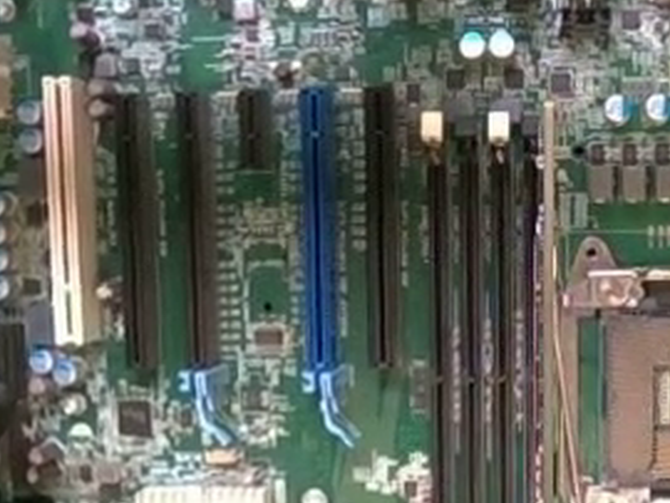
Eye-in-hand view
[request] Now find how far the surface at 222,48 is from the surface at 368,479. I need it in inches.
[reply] Roughly 5.9 in in a straight line.
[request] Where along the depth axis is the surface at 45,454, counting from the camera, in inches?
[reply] It's 13.3 in away.
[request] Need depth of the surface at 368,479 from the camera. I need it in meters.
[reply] I'd estimate 0.325 m.
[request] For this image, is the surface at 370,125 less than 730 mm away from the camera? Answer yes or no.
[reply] Yes
